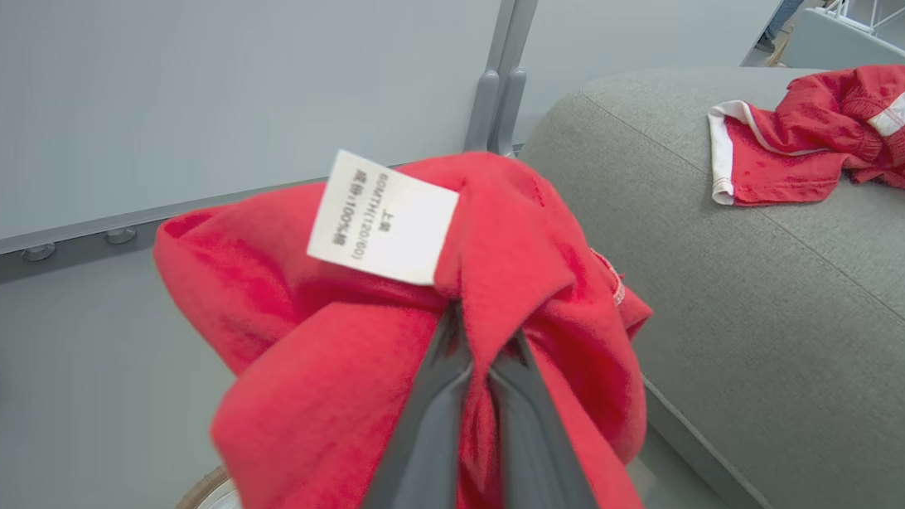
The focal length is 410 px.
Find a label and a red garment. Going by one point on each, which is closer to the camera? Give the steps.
Label: pixel (383, 220), depth ≈ 9.9 cm
Red garment: pixel (880, 121), depth ≈ 33.6 cm
Compare the depths: 9.9 < 33.6
Closer: label
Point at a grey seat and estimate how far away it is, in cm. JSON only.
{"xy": [817, 341], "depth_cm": 32.7}
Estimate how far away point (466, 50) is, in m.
0.630
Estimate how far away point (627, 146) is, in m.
0.420
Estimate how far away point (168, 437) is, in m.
0.412
